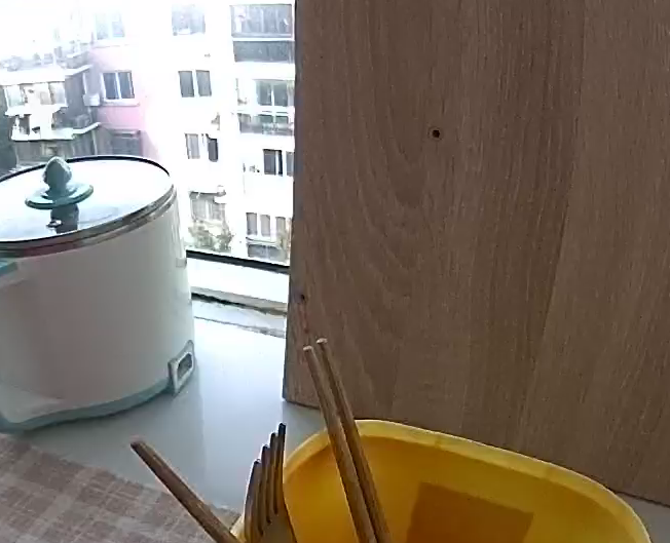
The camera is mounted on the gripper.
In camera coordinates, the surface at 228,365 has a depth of 0.495 m.
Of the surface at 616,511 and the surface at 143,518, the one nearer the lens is the surface at 616,511.
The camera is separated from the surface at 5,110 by 0.589 m.
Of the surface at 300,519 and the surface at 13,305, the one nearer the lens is the surface at 300,519.
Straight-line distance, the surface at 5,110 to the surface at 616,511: 0.640 m.
